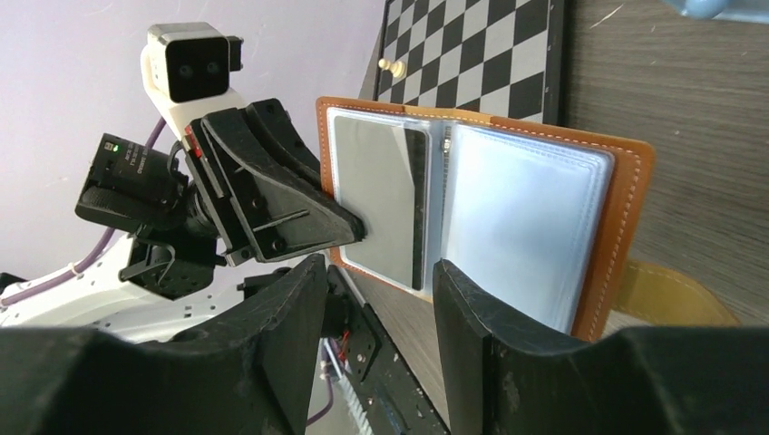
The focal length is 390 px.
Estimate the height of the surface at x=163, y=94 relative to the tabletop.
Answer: Approximately 27.4 cm.
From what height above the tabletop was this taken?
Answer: Approximately 26.6 cm.
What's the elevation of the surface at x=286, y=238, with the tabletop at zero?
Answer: Approximately 19.1 cm.
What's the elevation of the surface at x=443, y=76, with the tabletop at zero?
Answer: Approximately 1.9 cm.
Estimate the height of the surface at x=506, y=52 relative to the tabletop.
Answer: Approximately 2.0 cm.
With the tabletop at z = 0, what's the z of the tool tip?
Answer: Approximately 19.1 cm.
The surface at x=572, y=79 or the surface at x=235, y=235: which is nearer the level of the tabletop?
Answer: The surface at x=572, y=79.
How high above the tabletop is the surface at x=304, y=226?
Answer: Approximately 18.8 cm.
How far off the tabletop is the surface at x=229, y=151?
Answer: Approximately 23.4 cm.
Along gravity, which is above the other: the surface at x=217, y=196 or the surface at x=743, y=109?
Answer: The surface at x=217, y=196.
